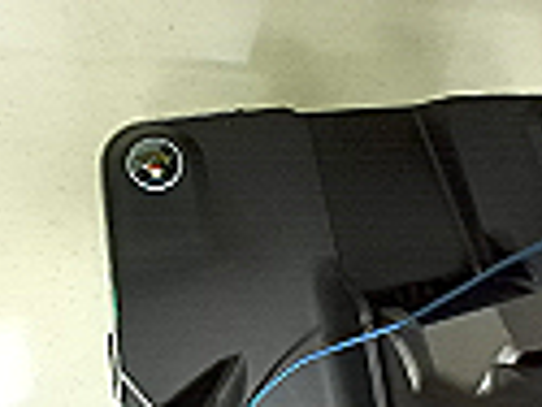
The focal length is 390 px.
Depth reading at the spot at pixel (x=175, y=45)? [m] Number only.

0.744

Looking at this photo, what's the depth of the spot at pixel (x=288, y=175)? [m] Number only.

0.430

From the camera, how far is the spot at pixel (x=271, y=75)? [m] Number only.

0.770

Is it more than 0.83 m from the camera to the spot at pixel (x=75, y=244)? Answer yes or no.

no

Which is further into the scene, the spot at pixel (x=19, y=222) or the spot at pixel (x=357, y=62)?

spot at pixel (x=357, y=62)

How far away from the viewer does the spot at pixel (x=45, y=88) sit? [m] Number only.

0.693

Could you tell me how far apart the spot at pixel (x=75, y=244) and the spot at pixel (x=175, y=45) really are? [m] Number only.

0.394

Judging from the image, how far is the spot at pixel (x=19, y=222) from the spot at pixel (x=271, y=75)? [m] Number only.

0.497

